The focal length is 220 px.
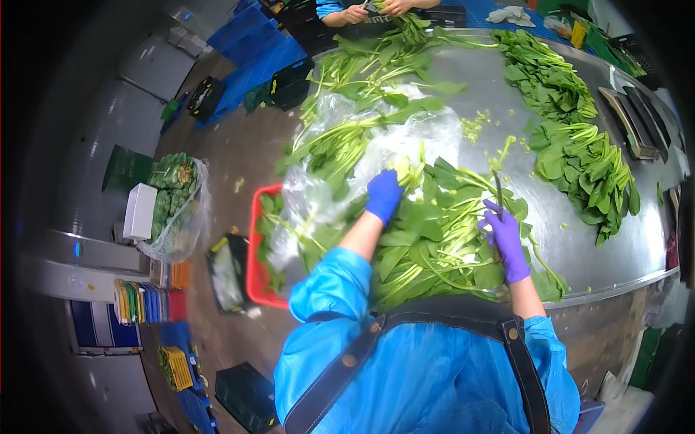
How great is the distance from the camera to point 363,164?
551mm

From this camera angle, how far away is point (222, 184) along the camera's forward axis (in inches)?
78.59

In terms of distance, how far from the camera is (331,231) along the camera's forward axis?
613 millimetres

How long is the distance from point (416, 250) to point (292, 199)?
1.266 ft

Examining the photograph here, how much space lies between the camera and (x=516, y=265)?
1.097 ft

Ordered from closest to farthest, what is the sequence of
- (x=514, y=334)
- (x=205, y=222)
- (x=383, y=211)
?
(x=514, y=334)
(x=383, y=211)
(x=205, y=222)

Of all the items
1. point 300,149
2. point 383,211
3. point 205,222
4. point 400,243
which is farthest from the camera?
point 205,222

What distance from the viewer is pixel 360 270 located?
1.207 feet

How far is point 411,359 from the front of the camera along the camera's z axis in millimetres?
207

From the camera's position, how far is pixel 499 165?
19.69 inches

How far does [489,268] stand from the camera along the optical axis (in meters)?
0.44

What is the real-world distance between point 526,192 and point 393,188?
1.227 feet

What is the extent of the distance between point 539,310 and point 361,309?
33.6cm

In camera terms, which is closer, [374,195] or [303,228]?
[374,195]

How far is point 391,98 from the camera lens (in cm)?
63.6

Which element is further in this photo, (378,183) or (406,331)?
(378,183)

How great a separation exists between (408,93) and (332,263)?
59.6cm

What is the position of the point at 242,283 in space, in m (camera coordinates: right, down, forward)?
(-0.954, 0.431, 1.640)

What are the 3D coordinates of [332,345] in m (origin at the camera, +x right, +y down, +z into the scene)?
(-0.027, 0.123, 0.217)

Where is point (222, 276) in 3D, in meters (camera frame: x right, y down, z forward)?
(-1.150, 0.385, 1.635)

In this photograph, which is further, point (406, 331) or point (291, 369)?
point (406, 331)

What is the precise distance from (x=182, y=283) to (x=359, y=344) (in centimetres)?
298.0

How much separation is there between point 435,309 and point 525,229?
35.4 cm
